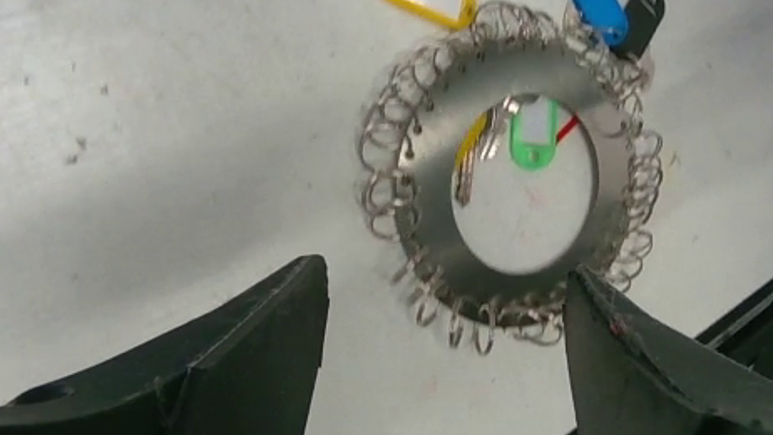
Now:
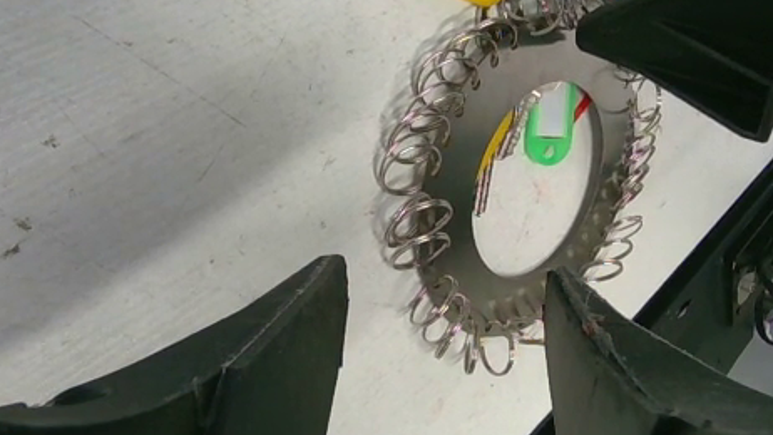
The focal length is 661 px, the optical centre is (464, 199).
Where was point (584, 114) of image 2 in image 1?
[574, 133]
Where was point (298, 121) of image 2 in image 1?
[288, 101]
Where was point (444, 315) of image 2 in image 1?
[436, 296]
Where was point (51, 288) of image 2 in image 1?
[95, 192]
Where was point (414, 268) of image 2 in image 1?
[396, 239]
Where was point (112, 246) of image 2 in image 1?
[140, 170]
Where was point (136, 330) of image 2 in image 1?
[153, 237]
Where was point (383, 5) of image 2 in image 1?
[362, 23]
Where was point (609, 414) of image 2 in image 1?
on the gripper
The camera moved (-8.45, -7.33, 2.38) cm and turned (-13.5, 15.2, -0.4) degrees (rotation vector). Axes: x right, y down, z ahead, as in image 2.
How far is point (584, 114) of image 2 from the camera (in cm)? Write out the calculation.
Match in image 1: (574, 133)
Lens distortion: small
Corrected for the turn = (574, 133) rotated by (13.5, -15.2, 0.4) degrees = (399, -31)
Disparity in x = 399 - 584 = -185 px
Pixels from centre = 399 - 464 = -65 px
Depth = (focal length · move right - pixels from centre · move ahead) / disparity = (661 · (-8.45) - (-65) · 2.38) / (-185) = (-5585.45 - (-154.7)) / (-185) = -5430.75 / (-185) = 29.4 cm
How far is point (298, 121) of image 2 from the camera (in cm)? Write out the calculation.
Match in image 1: (288, 101)
Lens distortion: small
Corrected for the turn = (288, 101) rotated by (13.5, -15.2, 0.4) degrees = (60, -94)
Disparity in x = 60 - 298 = -238 px
Pixels from centre = 60 - 464 = -404 px
Depth = (focal length · move right - pixels from centre · move ahead) / disparity = (661 · (-8.45) - (-404) · 2.38) / (-238) = (-5585.45 - (-961.52)) / (-238) = -4623.93 / (-238) = 19.4 cm
